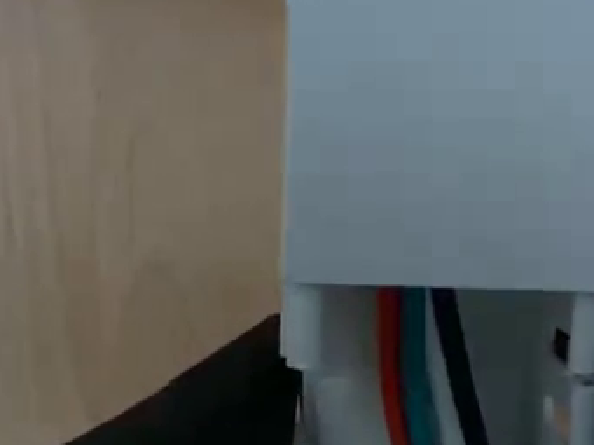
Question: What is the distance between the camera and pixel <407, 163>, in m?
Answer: 0.065 m, roughly.

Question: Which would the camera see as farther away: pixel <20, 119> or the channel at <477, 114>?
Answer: My answer is pixel <20, 119>.

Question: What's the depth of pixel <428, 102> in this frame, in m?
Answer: Close to 0.065 m.

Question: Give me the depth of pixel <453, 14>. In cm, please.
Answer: Maybe 6.4 cm.

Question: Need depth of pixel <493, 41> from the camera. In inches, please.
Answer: It's about 2.5 in away.

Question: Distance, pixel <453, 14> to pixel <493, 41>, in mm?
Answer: 6 mm

